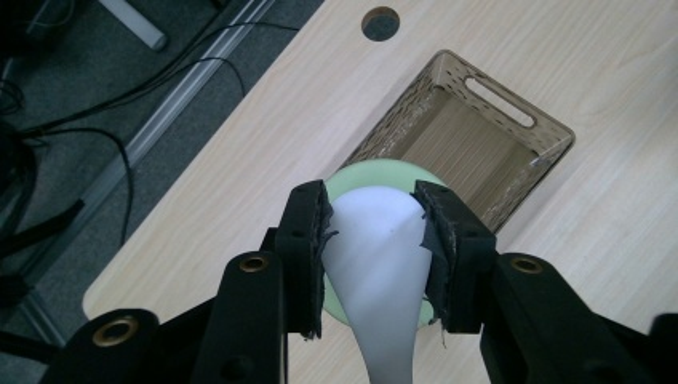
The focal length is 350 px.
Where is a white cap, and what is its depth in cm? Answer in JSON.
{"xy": [373, 256], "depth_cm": 9.2}
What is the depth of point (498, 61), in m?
0.411
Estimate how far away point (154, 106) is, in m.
1.212
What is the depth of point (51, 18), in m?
1.356
